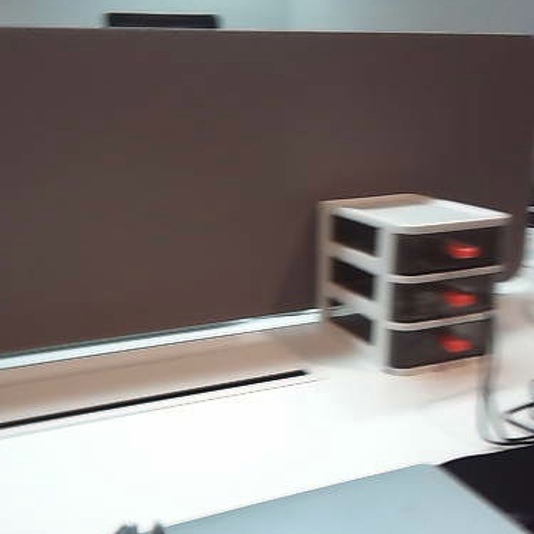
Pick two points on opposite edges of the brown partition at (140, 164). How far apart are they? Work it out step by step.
Physical size ≈ 31.7 cm
Opposite edges: (140, 30), (140, 332)
Size in pixels = 332 - 30 = 302 px
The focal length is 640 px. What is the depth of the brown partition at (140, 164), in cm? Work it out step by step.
Depth = focal length × physical size / size in pixels = 640 × 31.7 / 302 = 67.2 cm
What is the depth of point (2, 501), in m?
0.465
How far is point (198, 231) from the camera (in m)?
0.718
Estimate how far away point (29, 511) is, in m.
0.453
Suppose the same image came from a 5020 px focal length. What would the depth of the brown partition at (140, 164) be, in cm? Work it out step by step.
Depth = focal length × physical size / size in pixels = 5020 × 31.7 / 302 = 526.9 cm
